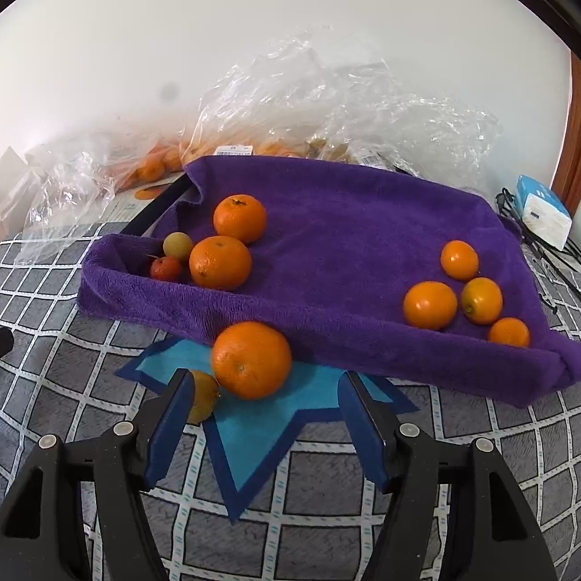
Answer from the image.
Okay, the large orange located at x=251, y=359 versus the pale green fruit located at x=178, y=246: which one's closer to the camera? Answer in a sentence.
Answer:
From the camera's viewpoint, the closer of the large orange located at x=251, y=359 and the pale green fruit located at x=178, y=246 is the large orange.
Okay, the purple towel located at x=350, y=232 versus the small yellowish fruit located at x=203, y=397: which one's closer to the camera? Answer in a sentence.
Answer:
From the camera's viewpoint, the closer of the purple towel located at x=350, y=232 and the small yellowish fruit located at x=203, y=397 is the small yellowish fruit.
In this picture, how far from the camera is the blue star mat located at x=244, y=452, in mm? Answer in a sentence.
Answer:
Along the camera's viewing axis, the blue star mat located at x=244, y=452 is 122 mm out.
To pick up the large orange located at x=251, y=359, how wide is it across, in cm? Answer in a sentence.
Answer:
The physical width of the large orange located at x=251, y=359 comes out to 3.9 cm.
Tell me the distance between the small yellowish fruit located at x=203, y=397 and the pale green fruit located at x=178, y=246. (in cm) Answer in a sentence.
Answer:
The straight-line distance between the small yellowish fruit located at x=203, y=397 and the pale green fruit located at x=178, y=246 is 11.8 cm.
